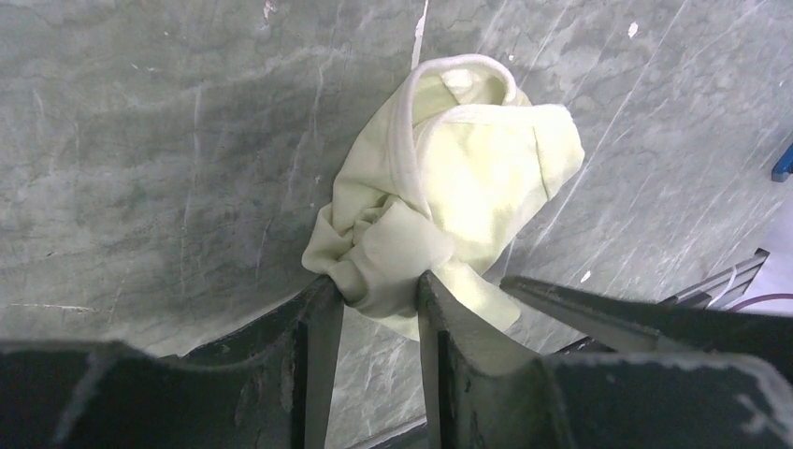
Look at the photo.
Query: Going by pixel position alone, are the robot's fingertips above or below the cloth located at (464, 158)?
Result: below
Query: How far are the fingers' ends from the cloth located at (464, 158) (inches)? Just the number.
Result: 2.1
